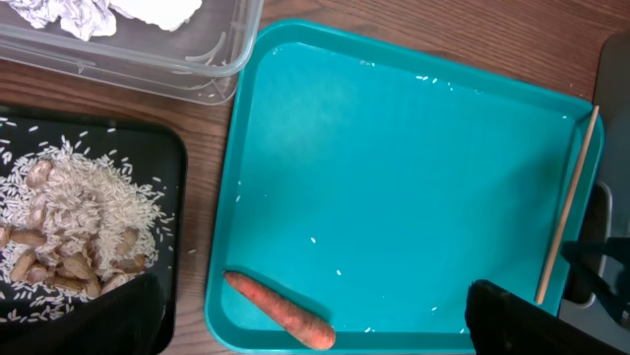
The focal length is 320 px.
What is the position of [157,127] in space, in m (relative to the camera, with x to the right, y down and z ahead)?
(-0.131, -0.042, 0.262)

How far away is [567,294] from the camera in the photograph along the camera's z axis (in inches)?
15.92

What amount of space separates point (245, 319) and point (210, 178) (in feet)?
0.46

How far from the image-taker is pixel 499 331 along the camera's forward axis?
8.0cm

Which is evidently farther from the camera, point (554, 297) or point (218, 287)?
point (554, 297)

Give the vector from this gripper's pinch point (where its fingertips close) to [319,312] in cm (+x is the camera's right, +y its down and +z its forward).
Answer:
(0.4, 10.2, 23.0)

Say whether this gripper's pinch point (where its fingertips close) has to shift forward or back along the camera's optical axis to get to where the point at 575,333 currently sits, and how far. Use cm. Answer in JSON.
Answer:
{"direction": "back", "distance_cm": 3.2}

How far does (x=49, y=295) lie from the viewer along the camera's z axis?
0.852 feet

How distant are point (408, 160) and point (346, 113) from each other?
0.08m

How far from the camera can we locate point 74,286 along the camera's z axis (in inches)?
9.94

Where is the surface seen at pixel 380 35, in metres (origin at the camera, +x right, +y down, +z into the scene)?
(0.060, -0.135, 0.302)

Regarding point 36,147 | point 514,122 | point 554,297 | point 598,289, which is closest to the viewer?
point 36,147

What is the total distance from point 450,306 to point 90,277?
35.9 cm

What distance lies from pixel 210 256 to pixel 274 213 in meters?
0.07

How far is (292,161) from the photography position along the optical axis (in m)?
0.29

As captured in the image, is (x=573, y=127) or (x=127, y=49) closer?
(x=127, y=49)

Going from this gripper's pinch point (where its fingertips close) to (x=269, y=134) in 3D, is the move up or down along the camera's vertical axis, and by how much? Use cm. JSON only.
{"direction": "up", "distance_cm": 7.3}

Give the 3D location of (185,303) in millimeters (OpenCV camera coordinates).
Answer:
(-121, 114, 293)

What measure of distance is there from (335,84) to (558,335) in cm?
26.2

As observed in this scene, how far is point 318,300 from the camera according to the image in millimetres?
323

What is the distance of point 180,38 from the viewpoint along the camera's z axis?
254 mm

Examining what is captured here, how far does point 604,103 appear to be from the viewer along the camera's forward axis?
37.1 cm

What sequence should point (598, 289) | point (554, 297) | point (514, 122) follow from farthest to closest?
point (554, 297) → point (514, 122) → point (598, 289)

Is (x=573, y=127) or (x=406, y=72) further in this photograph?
(x=573, y=127)

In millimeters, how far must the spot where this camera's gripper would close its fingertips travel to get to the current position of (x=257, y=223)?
207

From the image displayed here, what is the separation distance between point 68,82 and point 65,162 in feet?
0.20

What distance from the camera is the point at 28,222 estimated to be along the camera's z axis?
0.24 m
